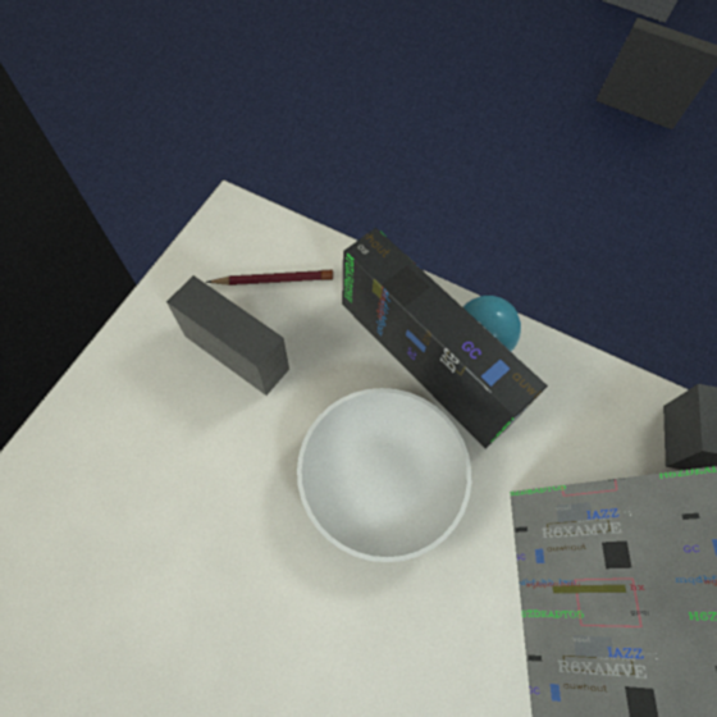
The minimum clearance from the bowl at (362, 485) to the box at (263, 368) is 4.8 cm.
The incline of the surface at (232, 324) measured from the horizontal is 0 degrees.
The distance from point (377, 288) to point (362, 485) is 13.8 cm.
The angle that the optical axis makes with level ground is 65 degrees.
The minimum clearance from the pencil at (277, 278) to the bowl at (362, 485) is 11.3 cm.
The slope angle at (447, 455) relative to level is 50 degrees.
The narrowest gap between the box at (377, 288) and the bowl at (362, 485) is 1.4 cm.
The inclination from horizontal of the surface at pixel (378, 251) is 0 degrees.
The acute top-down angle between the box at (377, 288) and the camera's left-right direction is 48 degrees.
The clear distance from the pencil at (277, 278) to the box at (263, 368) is 2.5 cm.
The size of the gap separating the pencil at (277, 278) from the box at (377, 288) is 2.2 cm.
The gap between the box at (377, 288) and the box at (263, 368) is 6.8 cm.
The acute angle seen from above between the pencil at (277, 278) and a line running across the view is 5 degrees.
